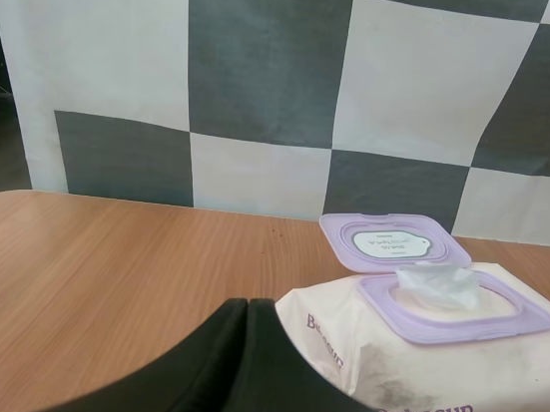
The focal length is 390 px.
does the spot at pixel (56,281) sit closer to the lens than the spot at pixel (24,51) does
Yes

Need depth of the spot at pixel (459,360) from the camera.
0.196 metres

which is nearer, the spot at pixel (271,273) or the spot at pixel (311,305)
The spot at pixel (311,305)

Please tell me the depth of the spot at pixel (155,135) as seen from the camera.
0.429 metres

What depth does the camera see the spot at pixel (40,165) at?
0.463 metres

